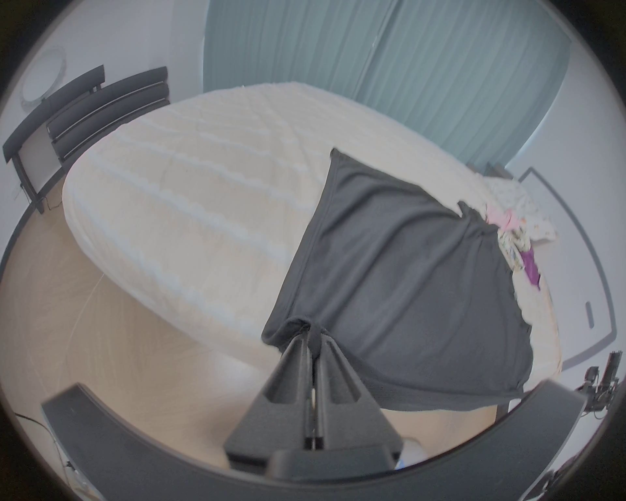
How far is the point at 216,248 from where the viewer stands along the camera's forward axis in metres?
0.15

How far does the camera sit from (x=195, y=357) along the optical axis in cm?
40.3

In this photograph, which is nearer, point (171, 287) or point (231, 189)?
point (171, 287)

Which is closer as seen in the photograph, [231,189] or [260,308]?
[260,308]

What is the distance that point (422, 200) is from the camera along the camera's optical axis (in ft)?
1.01

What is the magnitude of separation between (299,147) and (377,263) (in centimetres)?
25.4

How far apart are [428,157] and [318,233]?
2.390 feet

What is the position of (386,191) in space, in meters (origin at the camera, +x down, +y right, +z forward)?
(-0.106, 0.132, 0.279)

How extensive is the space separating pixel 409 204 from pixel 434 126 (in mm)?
1590

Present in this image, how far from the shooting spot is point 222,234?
0.527 ft

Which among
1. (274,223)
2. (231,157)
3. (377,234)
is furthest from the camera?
(231,157)

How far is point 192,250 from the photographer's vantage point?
145 mm

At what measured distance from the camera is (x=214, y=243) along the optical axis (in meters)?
0.15

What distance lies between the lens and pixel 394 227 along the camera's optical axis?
22.0cm

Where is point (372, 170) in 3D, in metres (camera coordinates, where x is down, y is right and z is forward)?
(-0.159, 0.119, 0.305)

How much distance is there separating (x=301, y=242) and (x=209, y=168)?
0.18 metres

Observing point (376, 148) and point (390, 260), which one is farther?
point (376, 148)

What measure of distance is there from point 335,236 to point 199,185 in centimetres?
18.4

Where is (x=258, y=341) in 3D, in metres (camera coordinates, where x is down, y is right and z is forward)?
(0.079, -0.047, 0.133)

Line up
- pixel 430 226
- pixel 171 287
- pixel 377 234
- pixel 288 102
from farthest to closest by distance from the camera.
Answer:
pixel 288 102 > pixel 430 226 > pixel 377 234 > pixel 171 287

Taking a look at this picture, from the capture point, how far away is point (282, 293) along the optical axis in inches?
5.80

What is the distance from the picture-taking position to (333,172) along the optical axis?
0.867 feet

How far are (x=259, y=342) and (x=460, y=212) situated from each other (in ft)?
1.81
